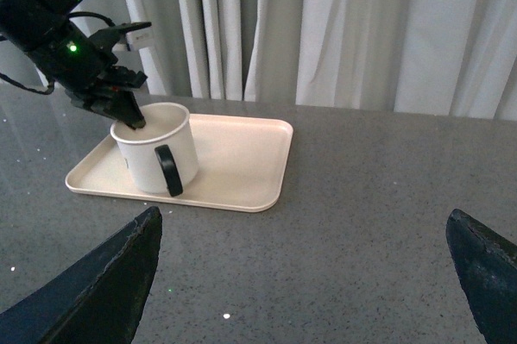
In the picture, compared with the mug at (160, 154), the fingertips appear lower.
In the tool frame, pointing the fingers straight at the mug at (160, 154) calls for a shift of 14.7 centimeters left and 14.8 centimeters down.
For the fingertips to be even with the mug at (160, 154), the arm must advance 26.8 centimeters.
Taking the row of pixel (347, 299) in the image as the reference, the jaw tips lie above it.
